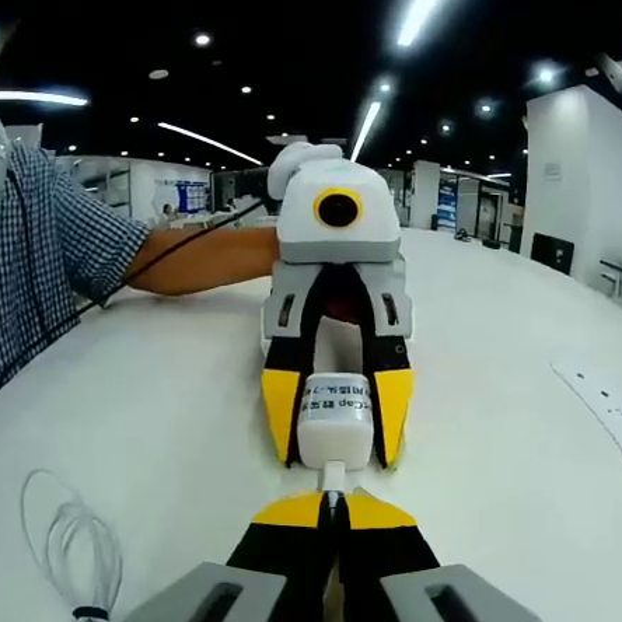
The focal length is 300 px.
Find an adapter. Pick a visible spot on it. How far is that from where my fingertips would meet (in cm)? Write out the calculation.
Where the fingertips would meet: pixel (356, 469), depth: about 12.8 cm
Adapter: pixel (334, 418), depth: about 13.1 cm
Forward = object depth - fingertip depth = 13.1 - 12.8 = 0.3 cm
Right of the fingertips: about -1.0 cm
Down from the fingertips: about -2.4 cm
Total distance = sqrt(forward^2 + right^2 + down^2) = sqrt(0.3^2 + (-1.0)^2 + (-2.4)^2) = 2.6 cm
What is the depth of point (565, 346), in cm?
28.8
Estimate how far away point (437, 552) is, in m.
0.10
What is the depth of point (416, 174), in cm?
523.4
